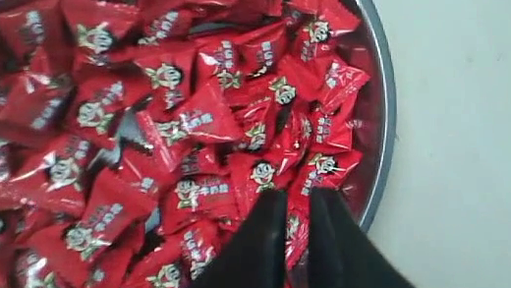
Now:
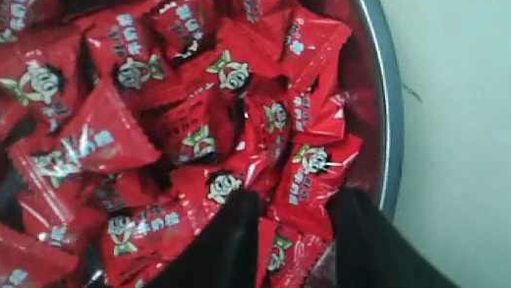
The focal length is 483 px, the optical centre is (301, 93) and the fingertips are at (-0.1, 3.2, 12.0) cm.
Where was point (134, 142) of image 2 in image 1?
[224, 125]
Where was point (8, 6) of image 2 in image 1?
[160, 22]
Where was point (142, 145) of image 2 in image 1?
[230, 128]
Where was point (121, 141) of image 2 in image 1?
[217, 122]
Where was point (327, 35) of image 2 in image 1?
[352, 78]
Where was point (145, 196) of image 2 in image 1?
[215, 166]
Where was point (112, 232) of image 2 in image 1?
[179, 191]
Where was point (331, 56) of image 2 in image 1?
[352, 93]
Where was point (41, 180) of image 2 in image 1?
[160, 139]
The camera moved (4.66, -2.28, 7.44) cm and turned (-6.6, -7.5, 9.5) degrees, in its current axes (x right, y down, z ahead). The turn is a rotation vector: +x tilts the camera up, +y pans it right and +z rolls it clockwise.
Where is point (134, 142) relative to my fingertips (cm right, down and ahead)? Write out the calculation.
Match in image 1: (224, 125)
Lens distortion: small
Without the rotation = (224, 125) rotated by (6.6, 7.5, -9.5) degrees = (289, 76)
Shift in x = 289 - 134 = 155 px
Pixels from centre = 289 - 301 = -12 px
Depth = (focal length * move right - pixels from centre * move ahead) / shift = (483 * 4.66 - (-12) * 7.44) / 155 = (2250.78 - (-89.28)) / 155 = 2340.06 / 155 = 15.1 cm
Right of the camera = (x - centre x) * depth / focal length = (134 - 301) * 15.1 / 483 = -5.2 cm
Down from the camera = (y - centre y) * depth / focal length = (142 - 93) * 15.1 / 483 = 1.5 cm
Offset = (right, down, depth) - fingertips = (-5.2, 1.5, 15.1) - (-0.1, 3.2, 12.0) = (-5.1, -1.7, 3.1) cm
If I closed now, would that point be between the fingertips? no
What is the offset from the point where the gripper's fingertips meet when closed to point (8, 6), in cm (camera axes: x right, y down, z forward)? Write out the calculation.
Match in image 1: (160, 22)
Lens distortion: small
Without the rotation = (160, 22) rotated by (6.6, 7.5, -9.5) degrees = (210, -14)
Shift in x = 210 - 8 = 202 px
Pixels from centre = 210 - 301 = -91 px
Depth = (focal length * move right - pixels from centre * move ahead) / shift = (483 * 4.66 - (-91) * 7.44) / 202 = (2250.78 - (-677.04)) / 202 = 2927.82 / 202 = 14.5 cm
Right of the camera = (x - centre x) * depth / focal length = (8 - 301) * 14.5 / 483 = -8.8 cm
Down from the camera = (y - centre y) * depth / focal length = (6 - 93) * 14.5 / 483 = -2.6 cm
Offset = (right, down, depth) - fingertips = (-8.8, -2.6, 14.5) - (-0.1, 3.2, 12.0) = (-8.7, -5.8, 2.5) cm
If I closed now, would that point be between the fingertips? no
